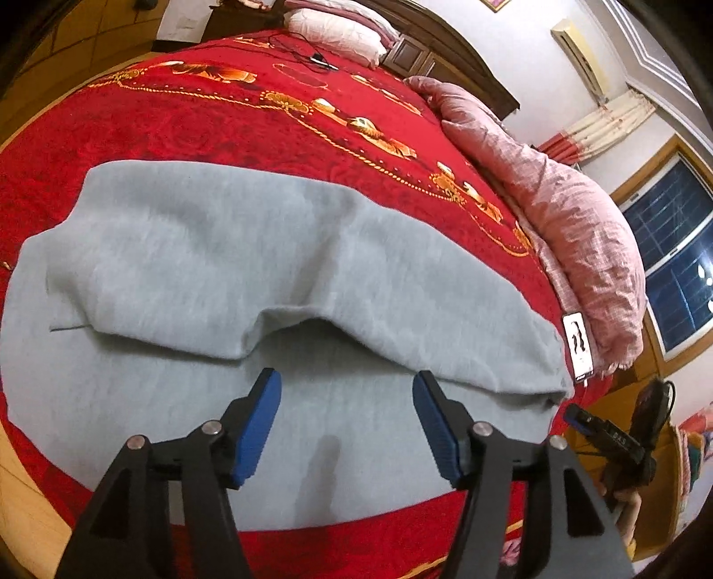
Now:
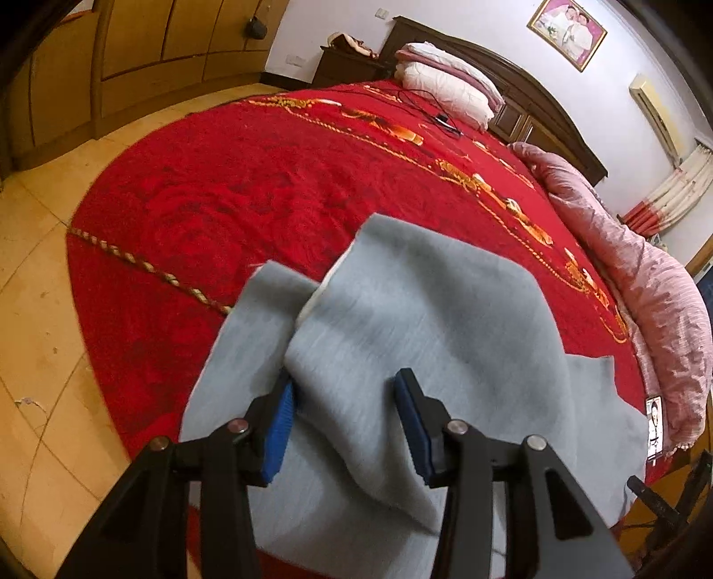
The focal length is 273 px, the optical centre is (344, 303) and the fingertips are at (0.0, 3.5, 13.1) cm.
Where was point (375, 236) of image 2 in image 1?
[91, 184]
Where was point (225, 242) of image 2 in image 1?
[25, 223]
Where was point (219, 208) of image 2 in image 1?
[24, 197]
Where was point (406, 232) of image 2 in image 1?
[120, 170]
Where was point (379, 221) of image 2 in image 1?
[101, 168]
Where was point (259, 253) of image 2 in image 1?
[40, 225]
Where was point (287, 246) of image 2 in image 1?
[58, 212]
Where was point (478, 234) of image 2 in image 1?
[270, 151]
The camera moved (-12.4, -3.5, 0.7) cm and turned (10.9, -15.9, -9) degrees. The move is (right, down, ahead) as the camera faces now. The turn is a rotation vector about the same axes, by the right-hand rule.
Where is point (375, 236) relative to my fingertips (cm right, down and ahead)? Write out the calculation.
Match in image 1: (91, 184)
Lens distortion: too large to triangulate
Estimated depth ~ 14.8 cm
Right of the camera = (x - centre x) * depth / focal length = (375 - 344) * 14.8 / 273 = 1.7 cm
Down from the camera = (y - centre y) * depth / focal length = (236 - 303) * 14.8 / 273 = -3.6 cm
Offset = (right, down, depth) - fingertips = (1.7, -3.6, 14.8) - (0.0, 3.5, 13.1) = (1.7, -7.1, 1.7) cm
If I closed now, would that point be between the fingertips? no
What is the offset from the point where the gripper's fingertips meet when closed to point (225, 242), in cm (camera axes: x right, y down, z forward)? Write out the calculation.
Match in image 1: (25, 223)
Lens distortion: too large to triangulate
Estimated depth ~ 14.2 cm
Right of the camera ~ -6.7 cm
Down from the camera ~ -3.4 cm
Offset = (right, down, depth) - fingertips = (-6.7, -3.4, 14.2) - (0.0, 3.5, 13.1) = (-6.7, -6.9, 1.1) cm
If I closed now, would that point be between the fingertips? no
